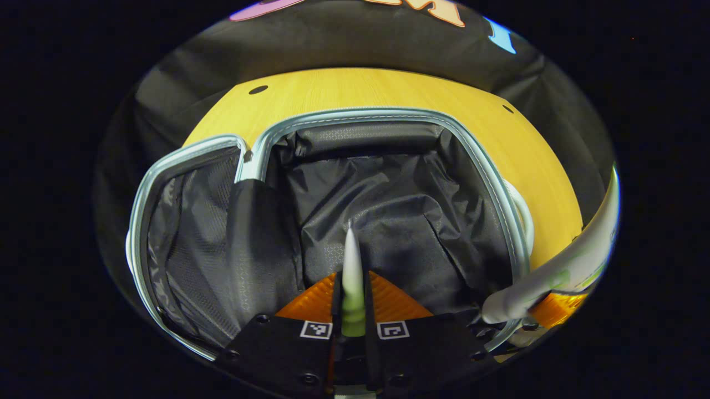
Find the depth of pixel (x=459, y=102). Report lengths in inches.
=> 14.1 inches.
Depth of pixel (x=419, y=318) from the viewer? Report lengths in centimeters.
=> 6.1 centimeters.
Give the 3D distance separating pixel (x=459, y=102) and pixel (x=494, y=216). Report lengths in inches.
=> 17.1 inches.
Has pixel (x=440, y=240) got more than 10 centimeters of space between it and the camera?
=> Yep.
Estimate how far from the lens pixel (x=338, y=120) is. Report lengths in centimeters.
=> 16.8 centimeters.
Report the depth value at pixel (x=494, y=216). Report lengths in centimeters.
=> 13.7 centimeters.
